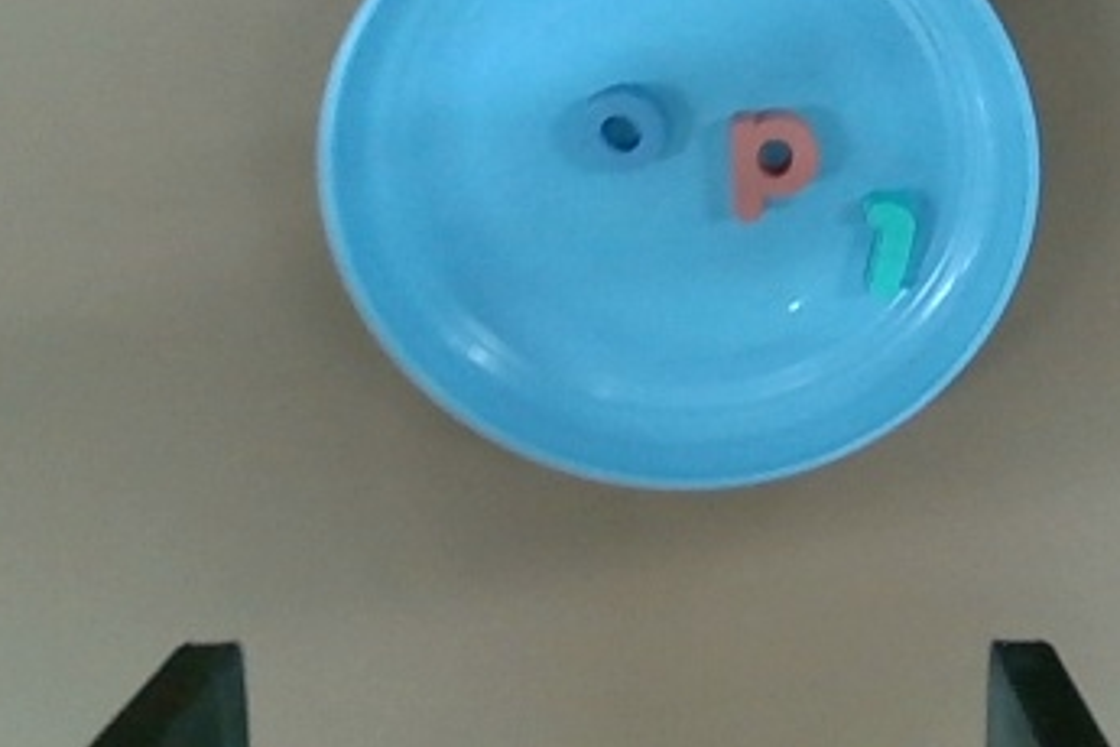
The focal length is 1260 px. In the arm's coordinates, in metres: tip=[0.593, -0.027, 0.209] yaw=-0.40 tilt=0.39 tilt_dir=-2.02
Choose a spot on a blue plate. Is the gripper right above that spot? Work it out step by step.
Blue plate: at (433, 277)
Where the gripper would land: (675, 68)
Gap right in the picture ≈ -0.073 m
Gap up in the picture ≈ -0.061 m
Picture right, in the arm's axes = (cos(yaw), sin(yaw)) = (cos(-0.40), sin(-0.40)) = (0.921, -0.389)
Picture up, in the arm's axes = (-sin(yaw), cos(yaw)) = (0.389, 0.921)
Move = gap right · picture right + gap up · picture up = -0.073 · (0.921, -0.389) + (-0.061) · (0.389, 0.921) = (-0.091, -0.028) m
Target = tip + move = (0.593, -0.027) + (-0.091, -0.028) = (0.502, -0.055) m
Length of the move = √((-0.091)² + (-0.028)²) = 0.095 m
Lined up (within 0.02 m)? 0.095 ≥ 0.02, so no
